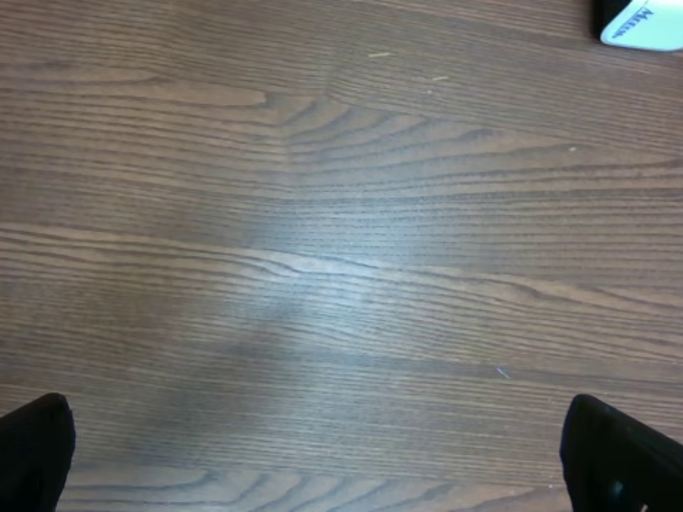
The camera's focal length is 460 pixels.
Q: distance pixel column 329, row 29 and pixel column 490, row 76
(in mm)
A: Somewhere around 139 mm.
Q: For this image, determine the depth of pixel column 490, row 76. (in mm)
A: 393 mm from the camera.
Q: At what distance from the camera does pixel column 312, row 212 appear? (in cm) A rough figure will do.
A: It's 36 cm away.
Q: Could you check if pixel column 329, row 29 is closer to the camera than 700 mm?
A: Yes
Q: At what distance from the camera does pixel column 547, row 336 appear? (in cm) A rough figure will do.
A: It's 38 cm away.
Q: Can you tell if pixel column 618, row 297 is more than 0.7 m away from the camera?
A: No
